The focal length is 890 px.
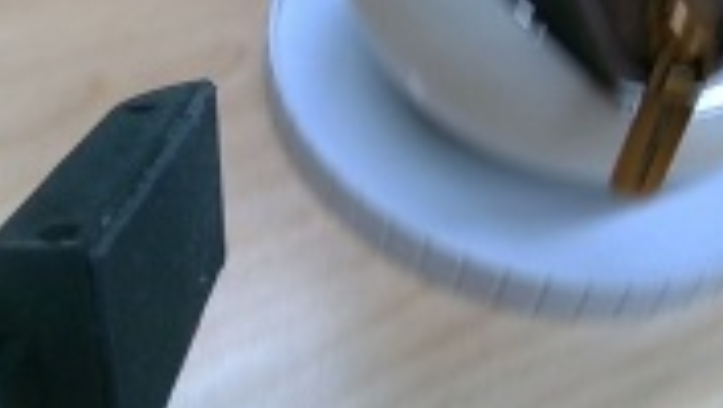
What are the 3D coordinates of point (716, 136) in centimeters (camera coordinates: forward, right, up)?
(18.8, 7.7, 1.5)

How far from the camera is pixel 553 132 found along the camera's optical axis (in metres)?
0.192

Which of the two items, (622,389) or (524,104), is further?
(622,389)

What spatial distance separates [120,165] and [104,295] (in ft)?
0.049

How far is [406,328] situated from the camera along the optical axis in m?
0.219

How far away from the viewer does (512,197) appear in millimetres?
228

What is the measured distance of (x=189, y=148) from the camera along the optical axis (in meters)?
0.088

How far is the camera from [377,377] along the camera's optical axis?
0.211 meters

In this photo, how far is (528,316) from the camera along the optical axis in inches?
8.82

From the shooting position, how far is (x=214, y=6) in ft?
0.911

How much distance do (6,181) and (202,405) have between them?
80 millimetres

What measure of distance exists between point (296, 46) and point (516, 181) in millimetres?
73

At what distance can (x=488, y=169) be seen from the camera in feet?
0.764

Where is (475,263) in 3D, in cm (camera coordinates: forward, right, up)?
(21.7, 2.8, -1.4)

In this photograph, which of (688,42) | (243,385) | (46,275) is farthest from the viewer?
(243,385)

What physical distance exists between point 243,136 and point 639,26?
0.129 m

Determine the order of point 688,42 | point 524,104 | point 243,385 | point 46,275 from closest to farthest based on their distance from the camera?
point 46,275, point 688,42, point 524,104, point 243,385

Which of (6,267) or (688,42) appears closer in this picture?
(6,267)

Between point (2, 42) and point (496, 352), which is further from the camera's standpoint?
point (2, 42)

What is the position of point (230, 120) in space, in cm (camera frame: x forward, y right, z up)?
(25.1, -3.7, 2.4)

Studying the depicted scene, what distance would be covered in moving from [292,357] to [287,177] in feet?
0.170

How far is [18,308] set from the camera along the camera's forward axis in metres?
0.070
